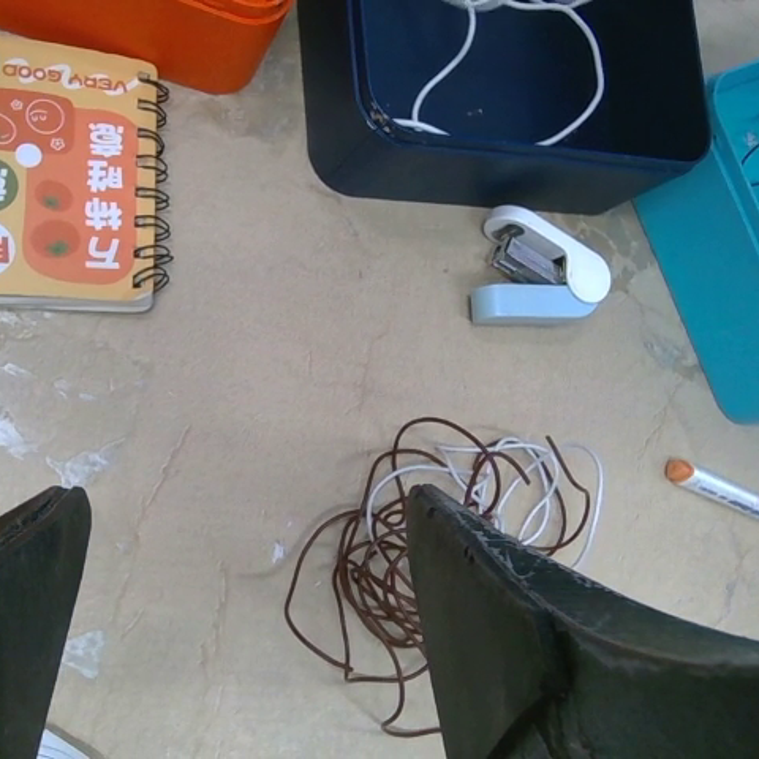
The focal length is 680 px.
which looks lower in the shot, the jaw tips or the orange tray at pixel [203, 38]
The jaw tips.

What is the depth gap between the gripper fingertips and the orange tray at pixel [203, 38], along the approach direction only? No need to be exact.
201 mm.

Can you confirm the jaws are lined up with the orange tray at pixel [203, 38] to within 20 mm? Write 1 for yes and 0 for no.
0

